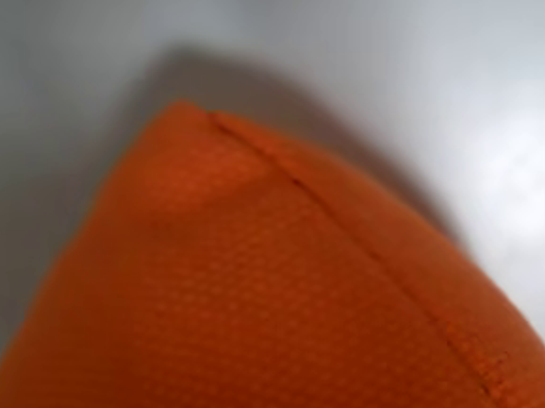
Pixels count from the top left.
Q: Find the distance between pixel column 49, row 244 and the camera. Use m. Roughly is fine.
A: 0.11 m
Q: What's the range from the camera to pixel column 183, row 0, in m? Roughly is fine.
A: 0.09 m
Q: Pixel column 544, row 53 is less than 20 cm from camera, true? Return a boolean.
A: true
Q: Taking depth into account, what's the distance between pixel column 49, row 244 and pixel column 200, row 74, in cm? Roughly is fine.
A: 4 cm
